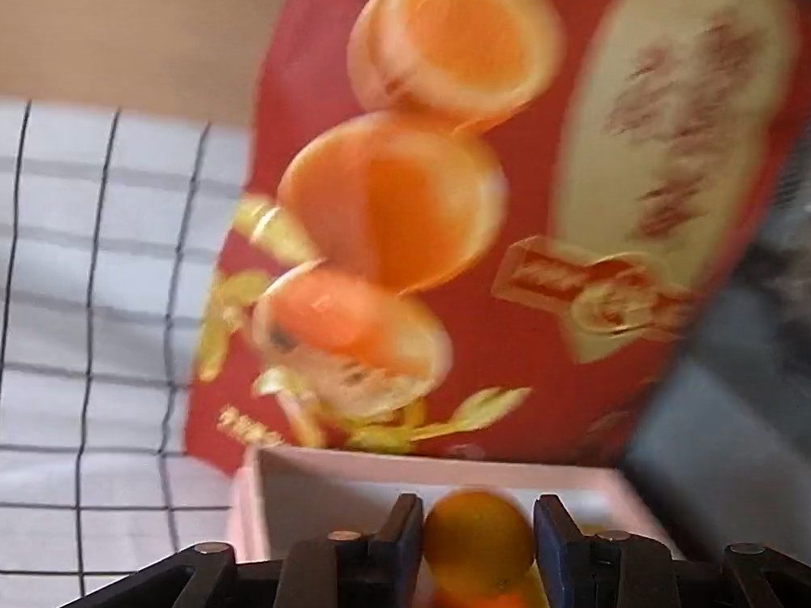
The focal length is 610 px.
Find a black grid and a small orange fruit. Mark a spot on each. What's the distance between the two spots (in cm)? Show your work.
Black grid: pixel (15, 257), depth ~ 24.7 cm
Small orange fruit: pixel (479, 545), depth ~ 13.2 cm
Gap across the image ~ 25.8 cm
Depth gap = 24.7 - 13.2 = 11.5 cm
Total distance = sqrt(gap across the image**2 + depth gap**2) = sqrt(25.8**2 + 11.5**2) = 28.2 cm
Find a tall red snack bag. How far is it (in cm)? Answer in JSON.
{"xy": [538, 92], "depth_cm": 22.8}
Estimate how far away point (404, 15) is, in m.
0.21
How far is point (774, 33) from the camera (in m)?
0.25
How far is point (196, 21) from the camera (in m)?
0.24
